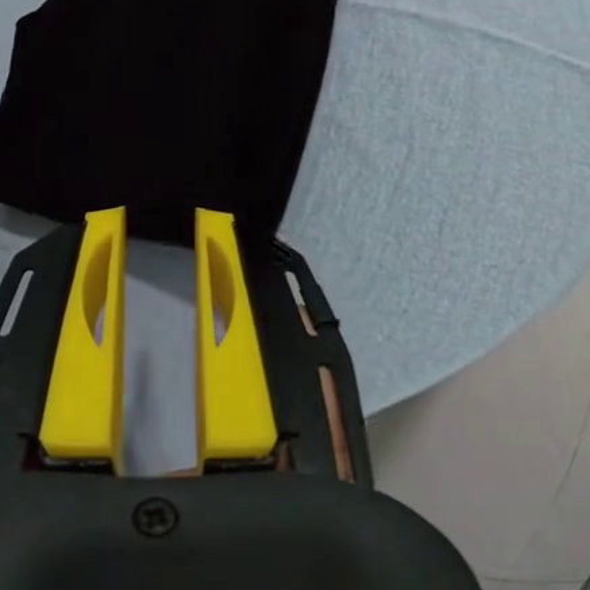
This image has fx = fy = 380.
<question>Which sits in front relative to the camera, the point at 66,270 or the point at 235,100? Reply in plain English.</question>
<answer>Between the point at 235,100 and the point at 66,270, the nearer to the camera turns out to be the point at 66,270.</answer>
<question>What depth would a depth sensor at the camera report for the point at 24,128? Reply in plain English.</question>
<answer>The camera depth at the point at 24,128 is 0.234 meters.</answer>
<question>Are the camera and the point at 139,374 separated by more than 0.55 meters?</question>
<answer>No</answer>
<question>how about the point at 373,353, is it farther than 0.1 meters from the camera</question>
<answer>Yes</answer>
